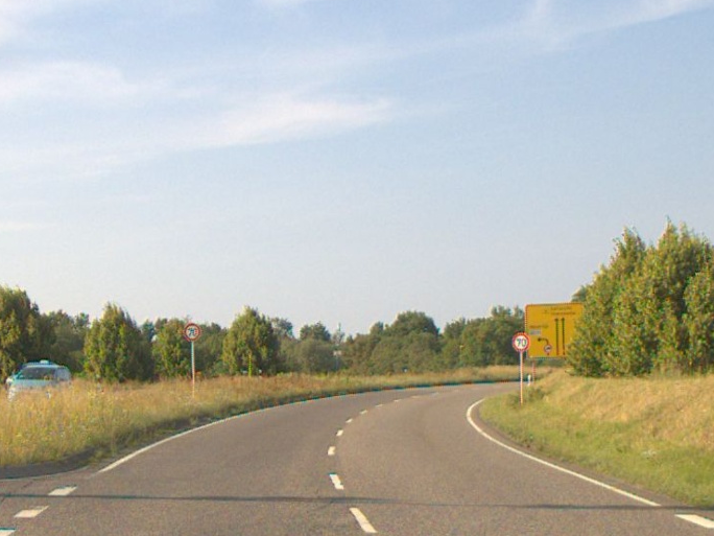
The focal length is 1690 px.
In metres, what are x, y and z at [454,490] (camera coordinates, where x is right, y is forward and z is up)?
(1.26, 22.09, -2.77)

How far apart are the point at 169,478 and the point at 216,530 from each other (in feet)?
24.7

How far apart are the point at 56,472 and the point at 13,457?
75cm

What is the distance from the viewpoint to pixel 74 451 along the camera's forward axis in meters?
27.6

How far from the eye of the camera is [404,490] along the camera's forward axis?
2210 centimetres

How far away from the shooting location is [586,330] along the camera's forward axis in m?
69.7

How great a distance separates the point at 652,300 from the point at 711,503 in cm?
3384

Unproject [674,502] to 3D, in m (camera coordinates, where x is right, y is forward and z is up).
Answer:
(3.90, 21.12, -2.75)

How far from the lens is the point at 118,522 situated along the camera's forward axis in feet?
55.5

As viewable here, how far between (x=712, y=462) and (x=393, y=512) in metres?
8.99

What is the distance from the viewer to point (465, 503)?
803 inches

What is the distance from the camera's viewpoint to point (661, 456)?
27.6m

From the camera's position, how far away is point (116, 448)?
3025 cm

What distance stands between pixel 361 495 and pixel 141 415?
1937cm

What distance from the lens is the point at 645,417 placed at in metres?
34.6

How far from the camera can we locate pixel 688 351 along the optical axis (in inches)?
2088

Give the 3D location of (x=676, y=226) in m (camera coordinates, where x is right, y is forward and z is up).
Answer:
(10.25, 55.63, 1.26)
